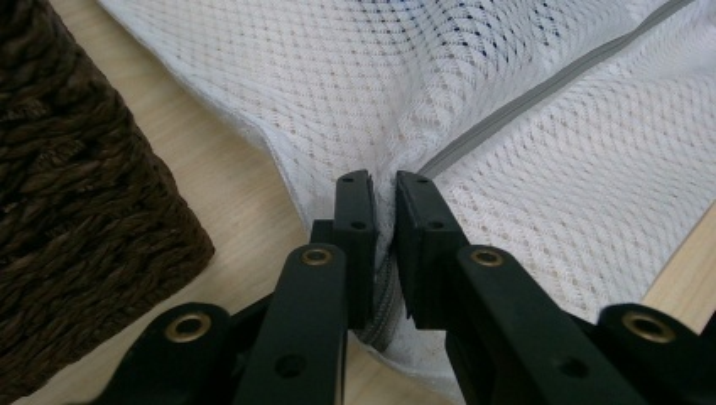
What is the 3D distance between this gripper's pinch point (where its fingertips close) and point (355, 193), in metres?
0.017

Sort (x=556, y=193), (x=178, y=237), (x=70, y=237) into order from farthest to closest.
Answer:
(x=556, y=193) > (x=178, y=237) > (x=70, y=237)

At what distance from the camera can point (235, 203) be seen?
0.494ft

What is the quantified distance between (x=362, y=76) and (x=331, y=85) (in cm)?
1.5

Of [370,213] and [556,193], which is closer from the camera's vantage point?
[370,213]

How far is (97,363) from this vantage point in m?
0.120

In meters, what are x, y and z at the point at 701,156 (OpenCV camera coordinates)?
(0.170, -0.023, 0.180)

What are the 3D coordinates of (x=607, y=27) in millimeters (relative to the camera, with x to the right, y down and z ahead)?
(133, -93, 194)

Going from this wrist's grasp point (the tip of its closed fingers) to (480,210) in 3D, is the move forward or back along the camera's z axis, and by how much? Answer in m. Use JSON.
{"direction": "forward", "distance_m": 0.035}

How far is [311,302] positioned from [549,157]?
147 millimetres

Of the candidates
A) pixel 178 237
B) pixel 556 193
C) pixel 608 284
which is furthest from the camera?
pixel 556 193

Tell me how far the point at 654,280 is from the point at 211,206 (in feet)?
0.608

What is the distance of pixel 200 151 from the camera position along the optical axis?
159 mm

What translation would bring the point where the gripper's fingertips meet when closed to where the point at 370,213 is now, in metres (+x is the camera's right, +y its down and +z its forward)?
(-0.007, 0.001, -0.023)

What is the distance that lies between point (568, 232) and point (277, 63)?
14.8cm

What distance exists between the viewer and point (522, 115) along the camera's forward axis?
17.3 centimetres

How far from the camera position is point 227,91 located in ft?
0.530

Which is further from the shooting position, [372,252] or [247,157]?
[247,157]

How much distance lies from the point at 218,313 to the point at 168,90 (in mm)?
145

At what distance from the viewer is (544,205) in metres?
0.155

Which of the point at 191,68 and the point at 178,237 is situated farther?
the point at 191,68

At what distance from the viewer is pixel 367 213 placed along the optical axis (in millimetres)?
89

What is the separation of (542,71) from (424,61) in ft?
0.204

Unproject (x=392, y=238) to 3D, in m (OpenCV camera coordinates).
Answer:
(0.010, 0.010, 0.103)

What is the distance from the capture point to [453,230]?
0.081 metres

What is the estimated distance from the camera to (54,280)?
0.086m

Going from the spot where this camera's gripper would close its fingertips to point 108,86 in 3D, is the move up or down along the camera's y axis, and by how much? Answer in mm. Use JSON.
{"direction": "up", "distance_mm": 22}
